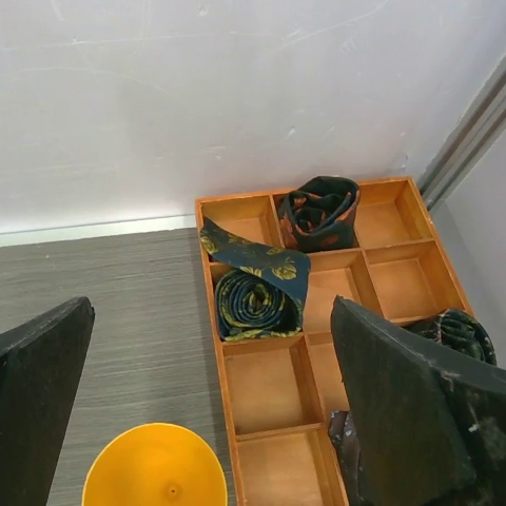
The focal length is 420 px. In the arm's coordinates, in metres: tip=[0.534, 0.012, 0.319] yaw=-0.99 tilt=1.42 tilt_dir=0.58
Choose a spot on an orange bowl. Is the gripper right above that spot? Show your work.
Orange bowl: pixel (156, 464)
Spot straight below the gripper: (211, 432)
Error right in the image ≈ -0.041 m
Error up in the image ≈ -0.035 m
Image right, in the arm's axes = (cos(yaw), sin(yaw)) = (cos(-0.99), sin(-0.99)) = (0.549, -0.836)
Image up, in the arm's axes = (-sin(yaw), cos(yaw)) = (0.836, 0.549)
Move = error right × image right + error up × image up = -0.041 × (0.549, -0.836) + (-0.035) × (0.836, 0.549) = (-0.052, 0.015) m
Target = tip + move = (0.534, 0.012) + (-0.052, 0.015) = (0.482, 0.027) m
Distance to move = √((-0.052)² + 0.015²) = 0.054 m
Lined up (within 0.02 m)? 0.054 ≥ 0.02, so no
